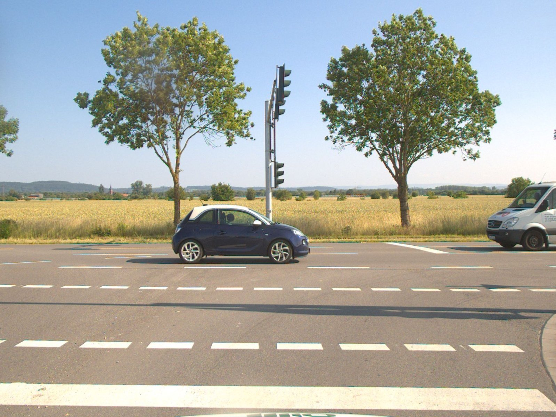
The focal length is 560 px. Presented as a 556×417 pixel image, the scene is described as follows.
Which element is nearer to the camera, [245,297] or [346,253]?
[245,297]

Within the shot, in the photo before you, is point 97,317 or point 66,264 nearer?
point 97,317

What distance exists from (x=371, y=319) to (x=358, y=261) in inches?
299

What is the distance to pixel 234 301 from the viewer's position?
8.68m

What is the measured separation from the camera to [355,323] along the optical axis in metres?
7.19

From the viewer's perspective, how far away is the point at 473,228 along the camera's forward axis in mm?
34940

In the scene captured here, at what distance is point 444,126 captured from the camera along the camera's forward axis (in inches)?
1526

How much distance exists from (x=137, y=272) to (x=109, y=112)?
2006 cm

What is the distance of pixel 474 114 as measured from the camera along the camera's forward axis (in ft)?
109

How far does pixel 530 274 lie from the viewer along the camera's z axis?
12.3 m

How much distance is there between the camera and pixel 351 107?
127 feet

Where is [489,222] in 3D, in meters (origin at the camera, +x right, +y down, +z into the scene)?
(7.56, 0.48, 20.29)

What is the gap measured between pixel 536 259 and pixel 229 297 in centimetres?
1029

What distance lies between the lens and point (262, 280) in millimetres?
11033

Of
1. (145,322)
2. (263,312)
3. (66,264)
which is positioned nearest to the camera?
(145,322)

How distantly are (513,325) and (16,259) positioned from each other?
13.5 m

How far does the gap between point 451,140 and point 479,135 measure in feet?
6.65

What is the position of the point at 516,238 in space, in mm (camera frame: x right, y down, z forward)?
(7944, 960, 18934)

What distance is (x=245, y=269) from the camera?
43.3 ft

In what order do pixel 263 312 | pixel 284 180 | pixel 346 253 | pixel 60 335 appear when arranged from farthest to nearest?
pixel 284 180 > pixel 346 253 > pixel 263 312 > pixel 60 335

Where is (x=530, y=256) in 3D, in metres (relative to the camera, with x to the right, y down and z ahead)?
(7.22, 1.32, 16.26)

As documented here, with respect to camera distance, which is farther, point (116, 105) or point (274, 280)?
point (116, 105)

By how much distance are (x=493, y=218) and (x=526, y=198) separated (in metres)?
1.88
